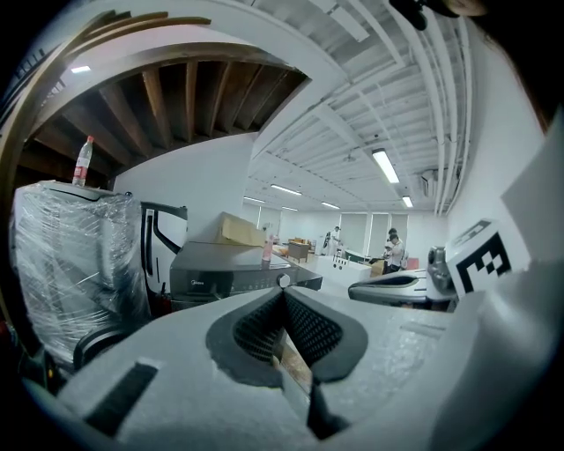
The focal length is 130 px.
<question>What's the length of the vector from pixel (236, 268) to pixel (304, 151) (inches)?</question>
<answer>104.4</answer>
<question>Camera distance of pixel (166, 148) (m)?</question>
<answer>1.199</answer>
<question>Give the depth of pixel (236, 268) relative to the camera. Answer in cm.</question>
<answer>52.9</answer>
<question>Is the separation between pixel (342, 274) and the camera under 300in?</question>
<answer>yep</answer>
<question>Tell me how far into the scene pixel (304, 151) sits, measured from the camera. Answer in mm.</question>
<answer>2508</answer>
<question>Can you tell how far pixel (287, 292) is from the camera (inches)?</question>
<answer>3.8</answer>
